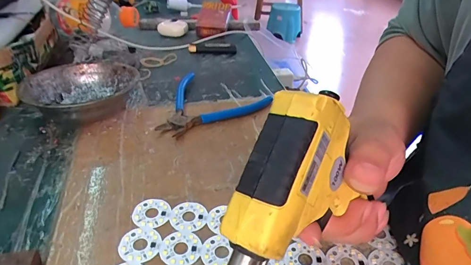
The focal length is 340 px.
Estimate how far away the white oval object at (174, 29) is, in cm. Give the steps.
Edges: (156, 28), (188, 28)
Actual size across the line of sight ≈ 5.8 cm
Size in the image = 188 - 156 = 32 px
Distance = focal length * actual size / size in the image = 340 * 5.8 / 32 = 61.6 cm
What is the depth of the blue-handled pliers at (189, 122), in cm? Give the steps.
Edges: (181, 79), (269, 105)
Actual size across the line of sight ≈ 11.7 cm
Size in the image = sqrt((269 - 181)^2 + (105 - 79)^2) = 92 px
Distance = focal length * actual size / size in the image = 340 * 11.7 / 92 = 43.2 cm
